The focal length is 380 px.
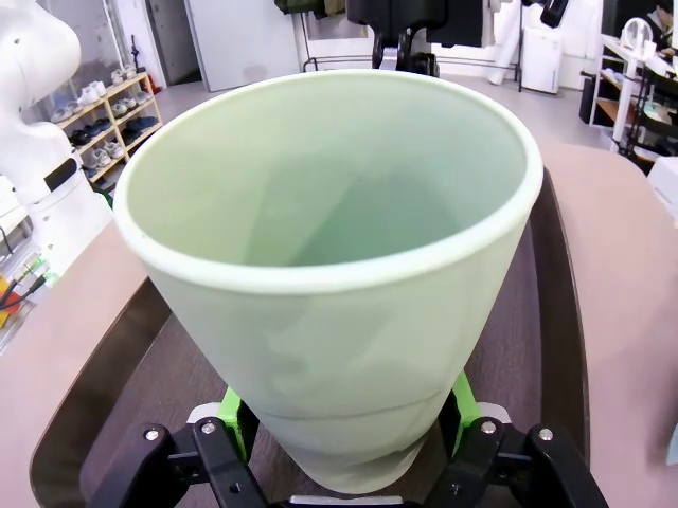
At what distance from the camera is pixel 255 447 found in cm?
18.5

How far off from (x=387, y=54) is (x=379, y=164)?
13.1 cm

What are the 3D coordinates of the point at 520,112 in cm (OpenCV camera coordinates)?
(138.0, -116.0, 255.2)

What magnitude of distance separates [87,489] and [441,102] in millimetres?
262

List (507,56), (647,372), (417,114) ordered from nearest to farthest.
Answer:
1. (417,114)
2. (647,372)
3. (507,56)

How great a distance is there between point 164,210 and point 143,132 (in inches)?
125.40

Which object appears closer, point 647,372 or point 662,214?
point 647,372

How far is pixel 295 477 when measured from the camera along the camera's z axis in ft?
0.561

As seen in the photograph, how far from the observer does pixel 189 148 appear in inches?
3.62

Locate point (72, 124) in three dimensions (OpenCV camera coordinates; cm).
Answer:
(-196.4, -102.6, 219.1)

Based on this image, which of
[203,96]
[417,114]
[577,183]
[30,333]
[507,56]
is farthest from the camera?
[203,96]

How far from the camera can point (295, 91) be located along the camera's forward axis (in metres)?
0.103

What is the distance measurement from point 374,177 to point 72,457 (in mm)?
236

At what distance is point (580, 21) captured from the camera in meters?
2.470

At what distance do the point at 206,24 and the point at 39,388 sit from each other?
13.329ft

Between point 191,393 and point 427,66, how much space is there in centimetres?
25.7

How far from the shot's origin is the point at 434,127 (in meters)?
0.097

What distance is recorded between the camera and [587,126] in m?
2.361

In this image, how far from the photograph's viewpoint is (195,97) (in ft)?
11.974

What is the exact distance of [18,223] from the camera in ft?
2.104

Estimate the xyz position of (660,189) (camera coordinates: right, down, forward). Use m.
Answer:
(1.643, -0.381, 1.446)

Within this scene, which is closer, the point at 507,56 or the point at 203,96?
the point at 507,56
